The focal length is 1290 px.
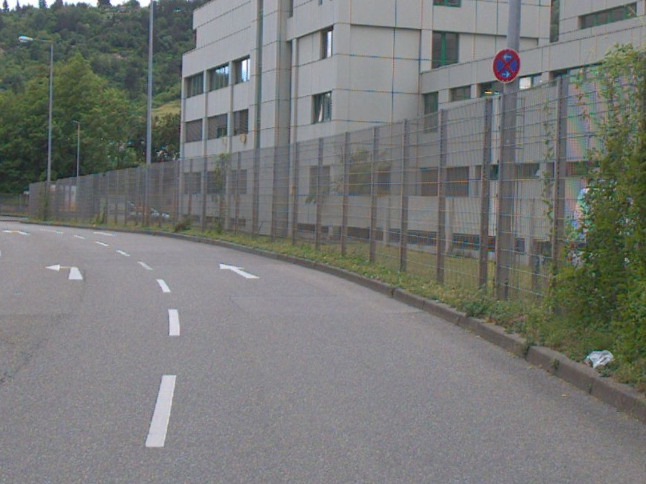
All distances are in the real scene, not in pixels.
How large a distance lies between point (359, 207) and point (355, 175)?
0.76 meters

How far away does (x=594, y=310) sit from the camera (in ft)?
40.9

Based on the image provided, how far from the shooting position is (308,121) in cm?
7703

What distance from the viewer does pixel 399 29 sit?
72.9 m

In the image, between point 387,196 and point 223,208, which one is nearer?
point 387,196

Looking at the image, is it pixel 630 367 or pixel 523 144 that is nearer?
pixel 630 367

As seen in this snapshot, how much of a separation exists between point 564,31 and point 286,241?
129 feet

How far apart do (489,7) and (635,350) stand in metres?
66.5

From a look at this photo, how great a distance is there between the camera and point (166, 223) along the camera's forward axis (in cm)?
4988

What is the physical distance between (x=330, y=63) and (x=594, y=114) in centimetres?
6197

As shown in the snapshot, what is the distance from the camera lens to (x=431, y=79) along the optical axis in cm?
7223

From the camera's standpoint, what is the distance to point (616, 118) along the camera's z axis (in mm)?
11856

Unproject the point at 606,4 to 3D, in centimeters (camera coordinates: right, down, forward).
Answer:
(1412, -1131, 6408)

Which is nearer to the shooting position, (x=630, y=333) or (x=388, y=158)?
(x=630, y=333)

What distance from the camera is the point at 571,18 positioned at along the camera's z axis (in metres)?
67.2

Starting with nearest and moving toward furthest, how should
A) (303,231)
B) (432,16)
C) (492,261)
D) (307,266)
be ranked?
(492,261) < (307,266) < (303,231) < (432,16)

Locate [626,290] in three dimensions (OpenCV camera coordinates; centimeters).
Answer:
(267, 41, 1143)

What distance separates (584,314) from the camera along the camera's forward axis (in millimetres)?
12540

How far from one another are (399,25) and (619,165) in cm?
6229

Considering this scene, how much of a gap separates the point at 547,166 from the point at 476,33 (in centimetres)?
6162

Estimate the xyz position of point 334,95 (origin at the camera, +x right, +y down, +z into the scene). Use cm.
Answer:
(64, -782, 7229)

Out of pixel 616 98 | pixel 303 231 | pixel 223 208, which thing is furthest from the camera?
pixel 223 208

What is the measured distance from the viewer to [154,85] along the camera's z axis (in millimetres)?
53270
